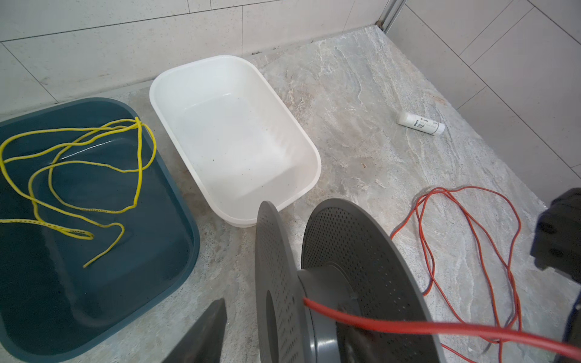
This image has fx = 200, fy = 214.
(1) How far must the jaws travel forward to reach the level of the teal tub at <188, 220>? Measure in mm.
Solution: Approx. 124 mm.
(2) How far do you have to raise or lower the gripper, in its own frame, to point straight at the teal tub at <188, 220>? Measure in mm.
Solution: The gripper should go 35 mm down.
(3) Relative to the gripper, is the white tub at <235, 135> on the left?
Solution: Yep
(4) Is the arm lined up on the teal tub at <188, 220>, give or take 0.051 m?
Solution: Nope
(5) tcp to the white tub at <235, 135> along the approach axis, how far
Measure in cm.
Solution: About 28.8 cm along the axis.
